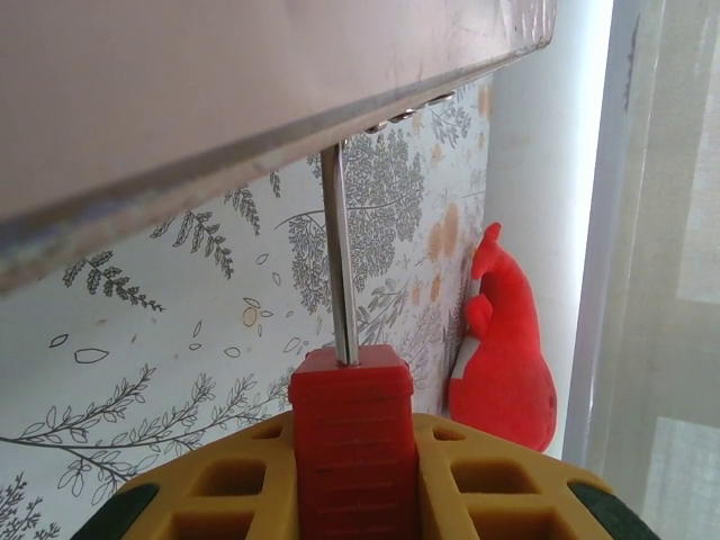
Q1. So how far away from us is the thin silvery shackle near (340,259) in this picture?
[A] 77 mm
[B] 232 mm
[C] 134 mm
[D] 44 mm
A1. A

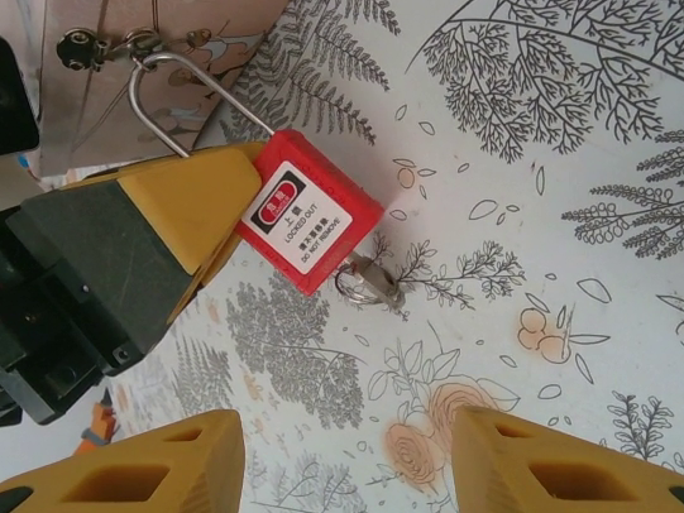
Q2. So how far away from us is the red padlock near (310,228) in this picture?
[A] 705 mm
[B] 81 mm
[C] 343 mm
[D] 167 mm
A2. D

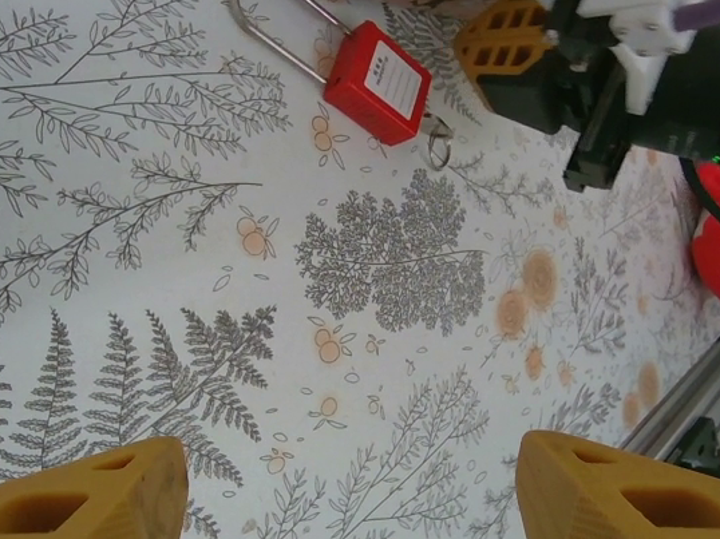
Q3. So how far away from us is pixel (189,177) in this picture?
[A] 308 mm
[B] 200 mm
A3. B

